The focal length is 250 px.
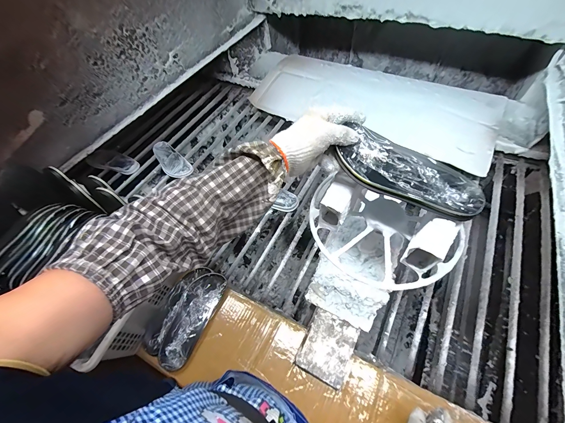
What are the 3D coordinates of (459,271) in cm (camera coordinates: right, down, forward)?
(50.2, 17.0, 72.1)

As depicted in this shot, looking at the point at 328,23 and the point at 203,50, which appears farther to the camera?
the point at 328,23

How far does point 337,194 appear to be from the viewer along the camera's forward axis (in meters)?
0.434

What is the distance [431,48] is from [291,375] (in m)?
1.686

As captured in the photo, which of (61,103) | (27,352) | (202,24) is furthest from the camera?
(202,24)

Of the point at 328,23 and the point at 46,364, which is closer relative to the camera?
the point at 46,364

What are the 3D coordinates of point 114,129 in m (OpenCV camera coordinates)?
(-0.573, -0.281, 0.862)

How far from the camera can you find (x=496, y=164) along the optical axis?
926 mm

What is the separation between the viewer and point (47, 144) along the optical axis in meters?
0.732

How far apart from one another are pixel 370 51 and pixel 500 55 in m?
0.655

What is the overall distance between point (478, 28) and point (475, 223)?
0.750 m

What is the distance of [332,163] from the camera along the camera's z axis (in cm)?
40.4

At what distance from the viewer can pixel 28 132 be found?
27.32 inches

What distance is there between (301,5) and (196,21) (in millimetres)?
475

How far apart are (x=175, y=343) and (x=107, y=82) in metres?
0.810

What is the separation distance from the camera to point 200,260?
0.377 meters

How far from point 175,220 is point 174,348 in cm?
42.0

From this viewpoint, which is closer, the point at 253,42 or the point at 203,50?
the point at 203,50

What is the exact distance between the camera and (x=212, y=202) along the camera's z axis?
1.110 feet

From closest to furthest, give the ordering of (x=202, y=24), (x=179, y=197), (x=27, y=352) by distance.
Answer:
(x=27, y=352) < (x=179, y=197) < (x=202, y=24)

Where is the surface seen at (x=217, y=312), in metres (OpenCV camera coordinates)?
(-0.168, 0.261, 0.651)

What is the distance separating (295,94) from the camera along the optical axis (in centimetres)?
119.7

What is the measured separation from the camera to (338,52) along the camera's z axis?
1645 mm
